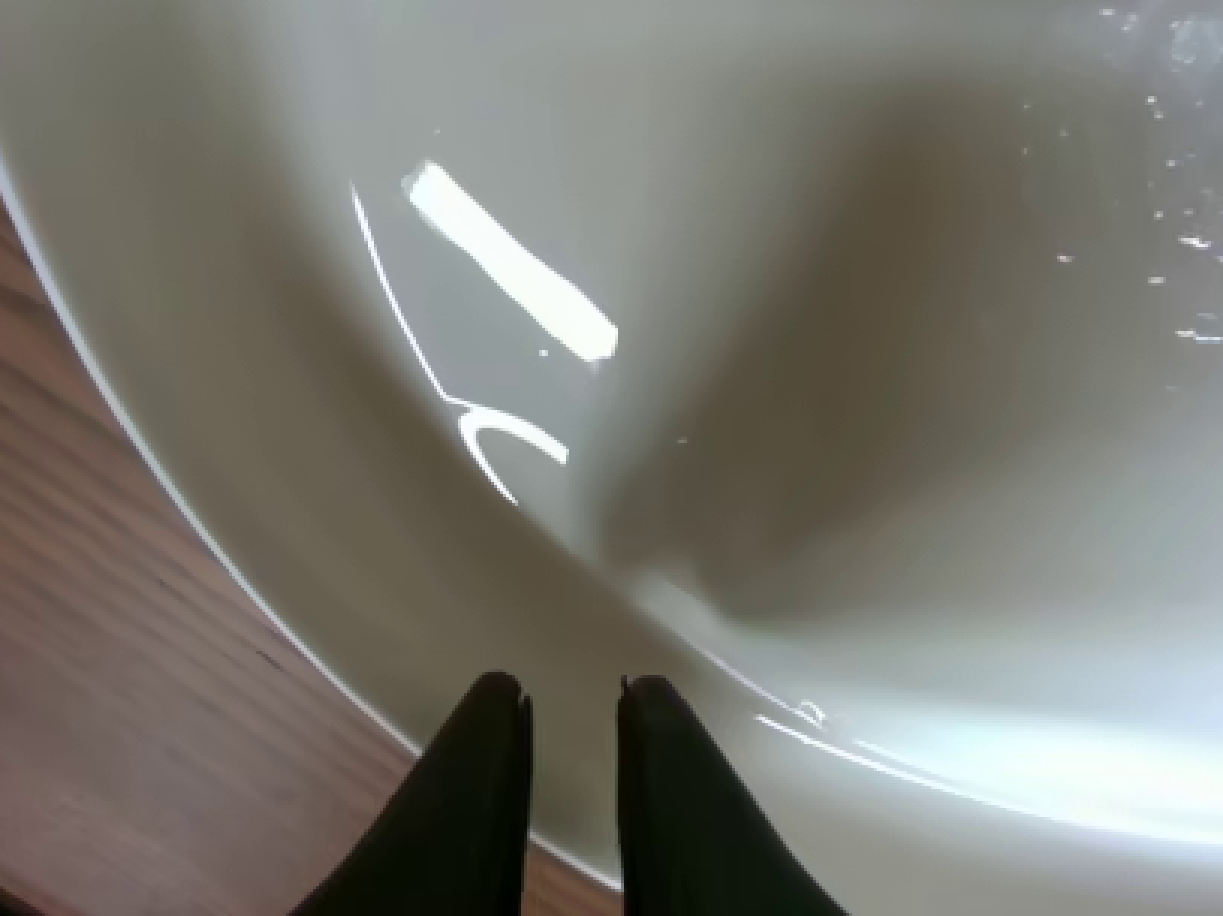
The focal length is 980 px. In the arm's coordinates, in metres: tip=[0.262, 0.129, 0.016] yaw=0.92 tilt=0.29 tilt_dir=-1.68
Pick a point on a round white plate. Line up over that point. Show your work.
Round white plate: pixel (811, 284)
Going straight down, the gripper lands at: (597, 614)
Offset right in the image ≈ 0.018 m
Offset up in the image ≈ 0.040 m
Image right, in the arm's axes = (cos(yaw), sin(yaw)) = (cos(0.92), sin(0.92)) = (0.606, 0.796)
Image up, in the arm's axes = (-sin(yaw), cos(yaw)) = (-0.796, 0.606)
Move = offset right * image right + offset up * image up = 0.018 * (0.606, 0.796) + 0.040 * (-0.796, 0.606) = (-0.021, 0.039) m
New position = tip + move = (0.262, 0.129) + (-0.021, 0.039) = (0.241, 0.168) m
Distance to move = sqrt((-0.021)^2 + 0.039^2) = 0.044 m
Lined up already (within 0.02 m)? 0.044 >= 0.02, so no
